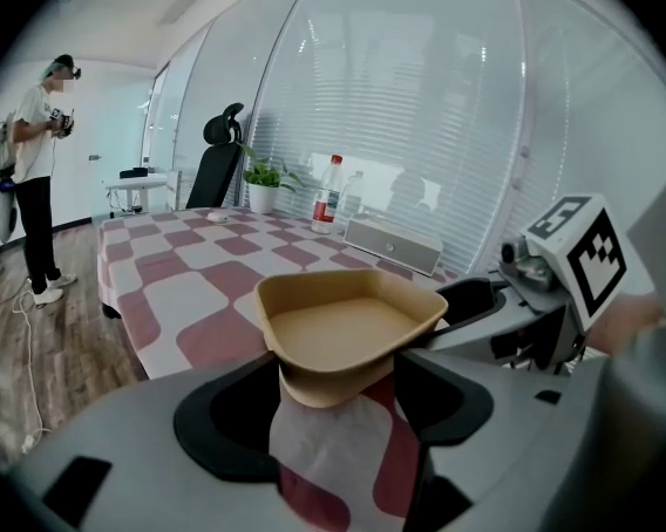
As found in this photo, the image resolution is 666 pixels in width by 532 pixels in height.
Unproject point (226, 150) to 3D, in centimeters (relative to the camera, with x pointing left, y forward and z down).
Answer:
(43.1, 58.2, -46.9)

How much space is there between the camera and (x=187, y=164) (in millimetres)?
1011

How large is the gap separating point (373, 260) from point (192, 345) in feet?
1.18

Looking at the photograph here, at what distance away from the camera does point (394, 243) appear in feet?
1.35

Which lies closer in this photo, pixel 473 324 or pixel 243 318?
pixel 473 324

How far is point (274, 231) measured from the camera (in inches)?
17.22

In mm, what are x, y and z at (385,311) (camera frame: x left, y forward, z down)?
(-58, 187, 50)

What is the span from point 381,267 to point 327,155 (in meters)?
0.50

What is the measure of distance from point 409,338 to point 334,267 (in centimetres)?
22.6

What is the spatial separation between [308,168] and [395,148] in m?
0.34

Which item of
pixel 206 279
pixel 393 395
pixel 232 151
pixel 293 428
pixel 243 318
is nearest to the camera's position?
pixel 293 428

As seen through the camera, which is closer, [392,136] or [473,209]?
[473,209]

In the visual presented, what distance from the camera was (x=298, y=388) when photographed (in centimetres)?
8.4

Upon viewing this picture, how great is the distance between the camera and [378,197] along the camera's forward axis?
1.907ft

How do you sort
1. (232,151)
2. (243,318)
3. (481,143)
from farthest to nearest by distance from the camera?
(232,151) → (481,143) → (243,318)

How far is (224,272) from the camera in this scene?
21.9 centimetres

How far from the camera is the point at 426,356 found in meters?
0.07

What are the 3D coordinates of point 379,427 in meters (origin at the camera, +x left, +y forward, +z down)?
(-0.031, 0.093, 0.111)

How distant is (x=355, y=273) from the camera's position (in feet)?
0.69

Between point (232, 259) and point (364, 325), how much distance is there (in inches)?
8.83

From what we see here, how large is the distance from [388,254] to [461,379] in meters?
0.40

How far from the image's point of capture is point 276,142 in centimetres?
68.3

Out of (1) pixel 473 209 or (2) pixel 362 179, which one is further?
(2) pixel 362 179
